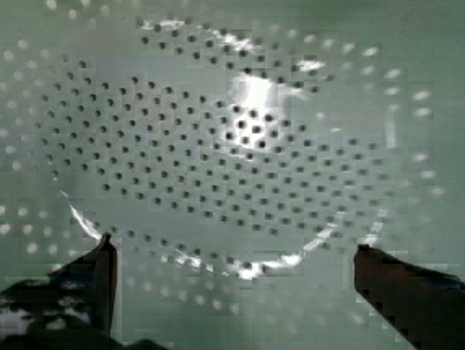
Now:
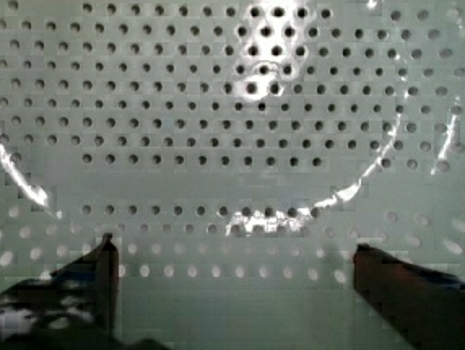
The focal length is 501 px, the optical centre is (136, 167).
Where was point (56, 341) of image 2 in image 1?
on the gripper
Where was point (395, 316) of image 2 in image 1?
on the gripper
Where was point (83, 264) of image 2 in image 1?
on the gripper
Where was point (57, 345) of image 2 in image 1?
on the gripper
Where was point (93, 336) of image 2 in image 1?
on the gripper
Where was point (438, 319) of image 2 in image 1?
on the gripper
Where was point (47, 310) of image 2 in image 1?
on the gripper
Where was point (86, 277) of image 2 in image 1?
on the gripper
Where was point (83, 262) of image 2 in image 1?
on the gripper
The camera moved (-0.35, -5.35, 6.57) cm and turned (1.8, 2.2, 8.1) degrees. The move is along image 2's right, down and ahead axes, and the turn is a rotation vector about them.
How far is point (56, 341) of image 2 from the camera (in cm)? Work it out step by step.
In image 1: it moves with the camera, so can't triangulate
Depth ≈ 9.6 cm
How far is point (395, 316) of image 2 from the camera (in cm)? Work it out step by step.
In image 1: it moves with the camera, so can't triangulate
Depth ≈ 14.6 cm
